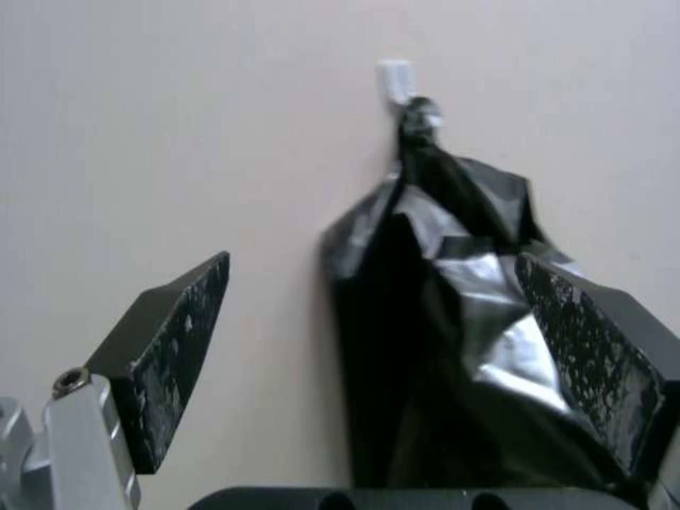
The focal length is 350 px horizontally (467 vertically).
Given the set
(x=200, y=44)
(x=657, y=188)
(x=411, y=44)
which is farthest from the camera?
(x=657, y=188)

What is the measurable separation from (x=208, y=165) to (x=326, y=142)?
0.446ft

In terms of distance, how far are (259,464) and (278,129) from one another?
0.280m

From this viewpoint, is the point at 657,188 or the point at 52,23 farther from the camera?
the point at 657,188

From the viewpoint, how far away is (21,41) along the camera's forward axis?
1.100 ft

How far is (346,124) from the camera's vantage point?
428mm

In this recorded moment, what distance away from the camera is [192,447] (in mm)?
354

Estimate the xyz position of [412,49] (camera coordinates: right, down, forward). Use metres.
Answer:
(0.098, -0.207, 0.464)

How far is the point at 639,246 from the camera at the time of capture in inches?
23.41

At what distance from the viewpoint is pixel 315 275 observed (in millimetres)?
403

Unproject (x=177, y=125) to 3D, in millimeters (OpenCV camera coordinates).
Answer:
(-173, -104, 370)

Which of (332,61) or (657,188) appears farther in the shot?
(657,188)

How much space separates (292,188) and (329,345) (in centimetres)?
14.2

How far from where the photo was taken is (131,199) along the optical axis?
1.156 ft

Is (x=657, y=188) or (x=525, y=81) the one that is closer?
(x=525, y=81)

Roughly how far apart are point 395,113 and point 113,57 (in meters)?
0.320

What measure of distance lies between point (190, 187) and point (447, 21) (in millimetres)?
383

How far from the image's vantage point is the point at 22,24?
1.108 ft

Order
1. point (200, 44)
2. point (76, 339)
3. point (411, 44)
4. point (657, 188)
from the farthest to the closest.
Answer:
point (657, 188) → point (411, 44) → point (200, 44) → point (76, 339)

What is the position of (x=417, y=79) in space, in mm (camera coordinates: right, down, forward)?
(105, -176, 463)

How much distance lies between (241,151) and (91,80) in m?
0.154

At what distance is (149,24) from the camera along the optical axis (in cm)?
37.2

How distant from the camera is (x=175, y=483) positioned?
347mm
